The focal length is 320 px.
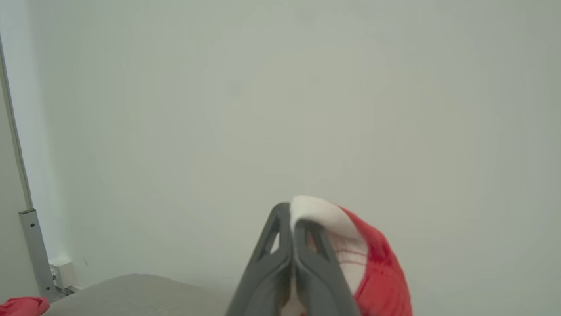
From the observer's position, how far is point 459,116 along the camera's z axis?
45.1cm

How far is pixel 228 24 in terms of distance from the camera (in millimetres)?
628

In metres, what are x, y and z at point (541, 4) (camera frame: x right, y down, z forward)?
(0.319, -0.190, 0.388)

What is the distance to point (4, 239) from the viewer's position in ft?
3.184

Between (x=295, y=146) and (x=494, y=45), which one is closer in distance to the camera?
(x=494, y=45)

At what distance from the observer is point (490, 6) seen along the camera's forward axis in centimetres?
41.8

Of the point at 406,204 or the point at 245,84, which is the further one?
the point at 245,84

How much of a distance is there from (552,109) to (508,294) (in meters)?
0.271

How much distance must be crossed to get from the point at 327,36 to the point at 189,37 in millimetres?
289

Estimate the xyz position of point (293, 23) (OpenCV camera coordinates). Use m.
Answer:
(0.023, -0.220, 0.564)

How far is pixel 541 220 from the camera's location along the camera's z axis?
40.7 cm

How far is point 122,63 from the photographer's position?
786mm

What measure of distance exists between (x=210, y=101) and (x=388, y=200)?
397 mm

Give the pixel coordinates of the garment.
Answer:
(381, 291)

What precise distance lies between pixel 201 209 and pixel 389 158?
43.7cm

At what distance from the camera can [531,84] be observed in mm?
402

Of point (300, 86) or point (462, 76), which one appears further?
point (300, 86)

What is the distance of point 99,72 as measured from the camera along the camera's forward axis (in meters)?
0.830
